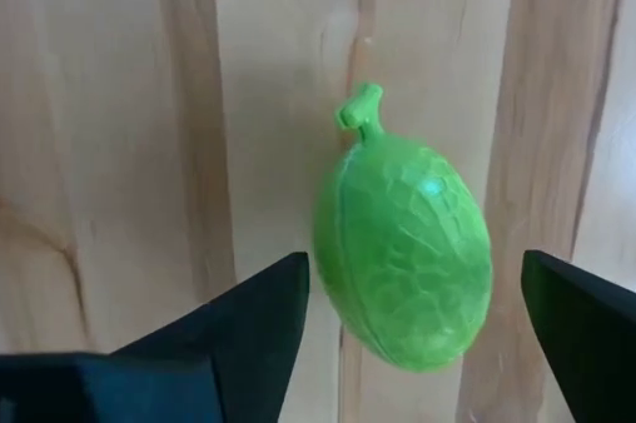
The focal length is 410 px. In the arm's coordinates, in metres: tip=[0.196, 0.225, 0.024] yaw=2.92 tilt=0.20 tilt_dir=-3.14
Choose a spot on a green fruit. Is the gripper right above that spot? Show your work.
Green fruit: pixel (401, 233)
Where the gripper would land: (418, 268)
Gap right in the image ≈ -0.007 m
Gap up in the image ≈ 0.015 m
Image right, in the arm's axes = (cos(yaw), sin(yaw)) = (cos(2.92), sin(2.92)) = (-0.976, 0.220)
Image up, in the arm's axes = (-sin(yaw), cos(yaw)) = (-0.220, -0.976)
Move = gap right · image right + gap up · image up = -0.007 · (-0.976, 0.220) + 0.015 · (-0.220, -0.976) = (0.004, -0.016) m
New position = tip + move = (0.196, 0.225) + (0.004, -0.016) = (0.200, 0.209) m
Distance to move = √(0.004² + (-0.016)²) = 0.016 m
Lined up (within 0.02 m)? 0.016 < 0.02, so yes
